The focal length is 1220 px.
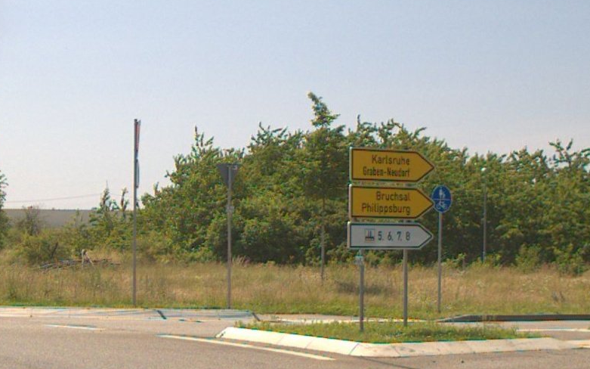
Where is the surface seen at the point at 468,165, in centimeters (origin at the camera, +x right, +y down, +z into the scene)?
(953, -95, 6952)

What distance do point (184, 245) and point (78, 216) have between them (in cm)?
1034

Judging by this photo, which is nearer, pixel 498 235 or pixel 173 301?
pixel 173 301

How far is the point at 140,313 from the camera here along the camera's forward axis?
2496 centimetres

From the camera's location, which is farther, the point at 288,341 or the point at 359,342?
the point at 288,341

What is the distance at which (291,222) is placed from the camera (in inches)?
2651

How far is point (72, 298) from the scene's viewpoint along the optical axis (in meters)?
29.9

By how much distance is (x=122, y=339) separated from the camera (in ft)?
61.3

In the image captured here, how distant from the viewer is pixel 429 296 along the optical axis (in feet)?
100

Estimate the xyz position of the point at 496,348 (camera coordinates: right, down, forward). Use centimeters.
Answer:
(292, 229, 1829)

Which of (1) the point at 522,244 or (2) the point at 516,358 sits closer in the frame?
(2) the point at 516,358

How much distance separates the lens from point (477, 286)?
121 feet

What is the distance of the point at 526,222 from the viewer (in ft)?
225

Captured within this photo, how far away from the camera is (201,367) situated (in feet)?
47.7

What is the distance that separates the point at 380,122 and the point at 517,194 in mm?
13837

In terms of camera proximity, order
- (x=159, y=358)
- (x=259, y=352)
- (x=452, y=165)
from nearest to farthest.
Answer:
(x=159, y=358) < (x=259, y=352) < (x=452, y=165)

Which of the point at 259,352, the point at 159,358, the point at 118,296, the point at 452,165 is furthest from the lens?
the point at 452,165

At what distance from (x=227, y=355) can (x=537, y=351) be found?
4921 mm

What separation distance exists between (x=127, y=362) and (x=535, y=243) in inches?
1771

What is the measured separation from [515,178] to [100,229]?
2492cm

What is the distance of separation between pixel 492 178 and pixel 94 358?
5830cm

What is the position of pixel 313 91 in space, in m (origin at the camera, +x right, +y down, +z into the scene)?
(0.49, -2.48, 34.94)

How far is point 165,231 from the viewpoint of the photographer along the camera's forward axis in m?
74.7
